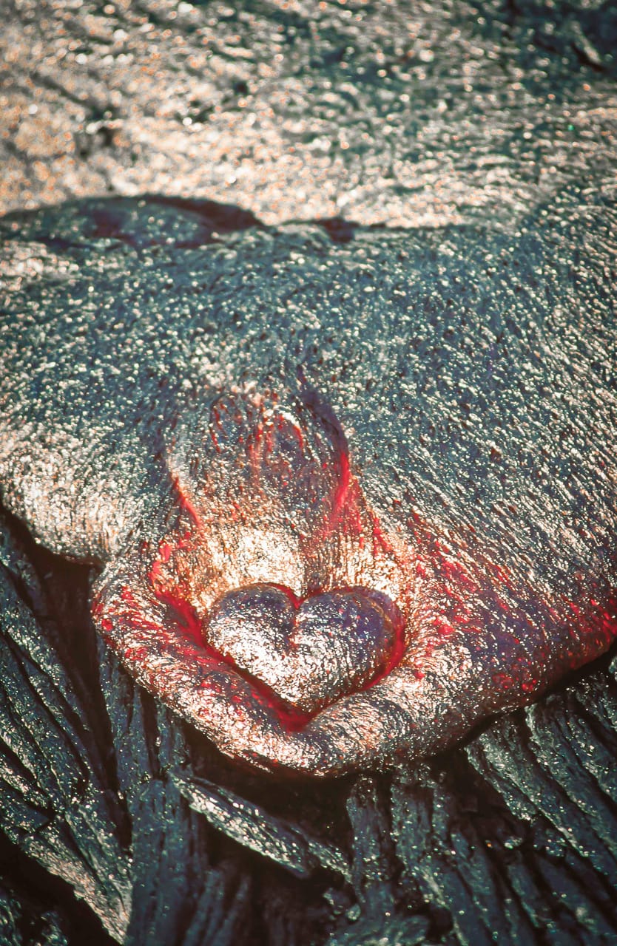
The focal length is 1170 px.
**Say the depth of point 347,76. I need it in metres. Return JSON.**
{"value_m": 1.516}

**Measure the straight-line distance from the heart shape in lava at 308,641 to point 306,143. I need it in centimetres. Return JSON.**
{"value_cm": 70.1}

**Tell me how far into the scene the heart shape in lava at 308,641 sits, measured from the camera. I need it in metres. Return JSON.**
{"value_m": 1.133}

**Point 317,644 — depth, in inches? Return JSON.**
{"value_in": 44.5}

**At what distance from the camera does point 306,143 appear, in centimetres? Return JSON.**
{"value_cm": 150.9}

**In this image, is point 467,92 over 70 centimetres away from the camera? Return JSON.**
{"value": true}

